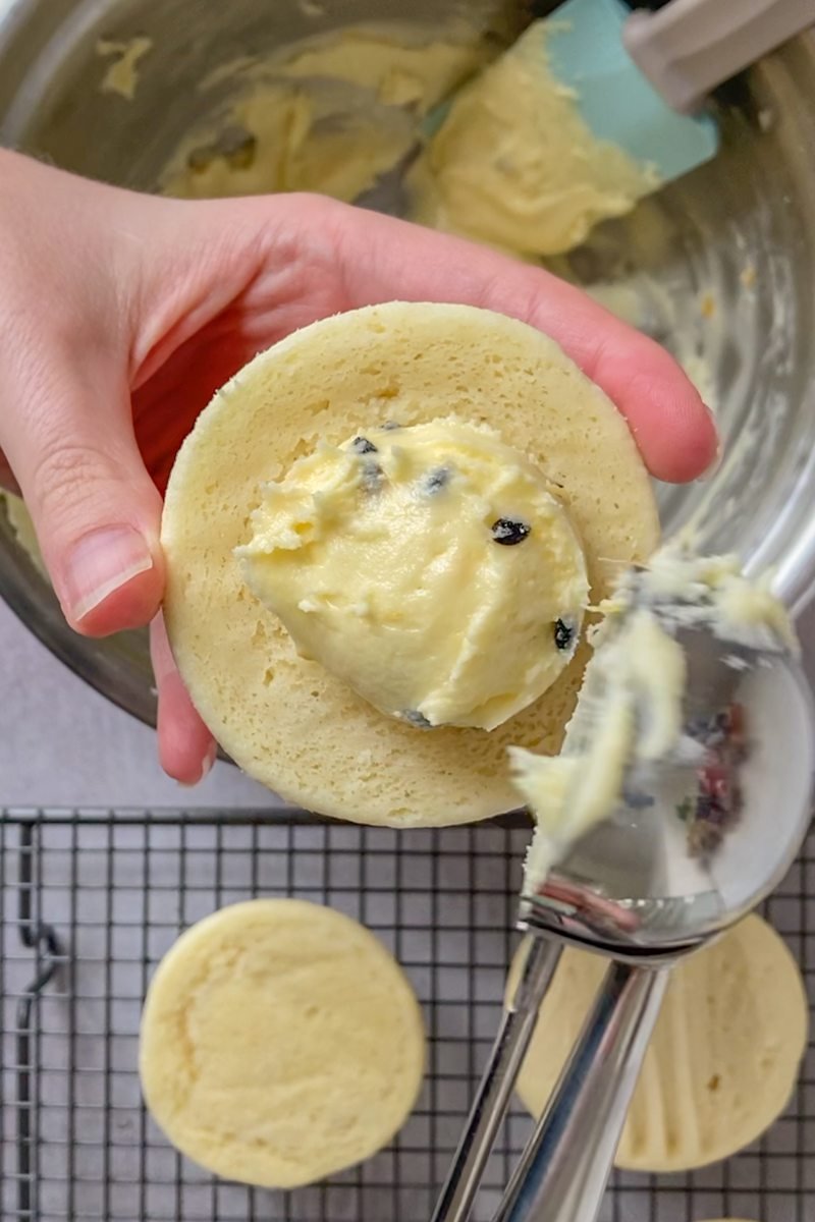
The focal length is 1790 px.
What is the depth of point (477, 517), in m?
0.245
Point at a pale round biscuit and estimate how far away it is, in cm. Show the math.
Position in the image: (330, 408)
Edge pixels: (279, 793), (477, 310)
Size in the image = sqrt((477 - 279)^2 + (793 - 310)^2) = 522 px
Physical size ≈ 7.7 cm
Depth = focal length * physical size / size in the image = 1790 * 7.7 / 522 = 26.4 cm
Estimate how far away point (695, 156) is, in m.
0.351
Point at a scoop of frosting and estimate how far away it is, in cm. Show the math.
Position in the image: (424, 570)
Edge pixels: (263, 493), (574, 644)
Size in the image = sqrt((574 - 263)^2 + (644 - 493)^2) = 346 px
Physical size ≈ 4.8 cm
Depth = focal length * physical size / size in the image = 1790 * 4.8 / 346 = 24.8 cm
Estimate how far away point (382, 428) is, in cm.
26.0
